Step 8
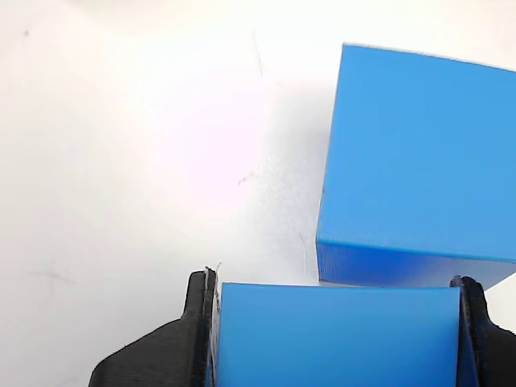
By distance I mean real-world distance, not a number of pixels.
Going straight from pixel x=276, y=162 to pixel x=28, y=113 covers 3.9 inches.
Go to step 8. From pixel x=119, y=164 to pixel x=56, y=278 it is 1.8 inches.
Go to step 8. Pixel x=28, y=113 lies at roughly 7.7 inches from the camera.
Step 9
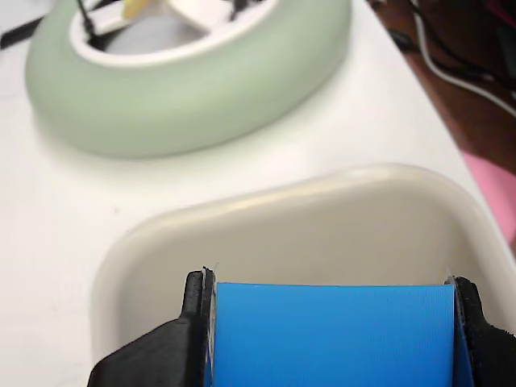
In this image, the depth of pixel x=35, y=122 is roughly 17.9 inches.
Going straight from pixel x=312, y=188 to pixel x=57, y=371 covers 7.6 inches.
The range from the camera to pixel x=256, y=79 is 14.0 inches.
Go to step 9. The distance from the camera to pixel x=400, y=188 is 10.5 inches.
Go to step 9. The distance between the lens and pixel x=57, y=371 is 11.9 inches.
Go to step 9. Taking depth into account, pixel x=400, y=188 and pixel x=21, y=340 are 10.0 inches apart.
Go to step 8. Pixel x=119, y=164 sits 7.3 inches from the camera.
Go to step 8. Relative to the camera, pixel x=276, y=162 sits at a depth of 7.2 inches.
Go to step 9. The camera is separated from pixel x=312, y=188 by 10.4 inches.
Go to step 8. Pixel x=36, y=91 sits 7.8 inches from the camera.
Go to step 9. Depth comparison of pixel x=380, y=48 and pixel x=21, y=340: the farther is pixel x=380, y=48.
